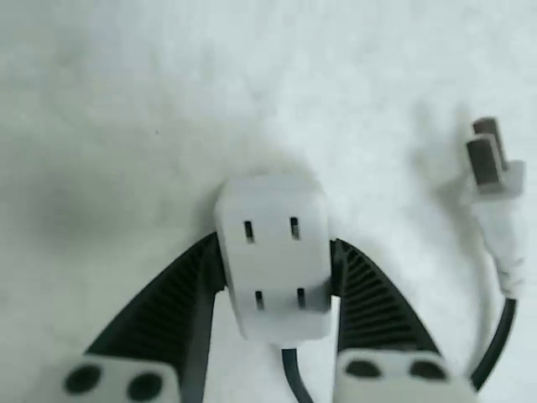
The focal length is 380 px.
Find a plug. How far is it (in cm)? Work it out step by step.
Position in the image: (271, 217)
Edges: (224, 263), (330, 259)
Span in pixels = sqrt((330 - 224)**2 + (263 - 259)**2) = 106 px
Real span ~ 3.1 cm
Depth = focal length * real span / span in pixels = 380 * 3.1 / 106 = 11.1 cm
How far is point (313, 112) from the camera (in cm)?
10.9
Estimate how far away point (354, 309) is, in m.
0.092
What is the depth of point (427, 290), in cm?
12.9
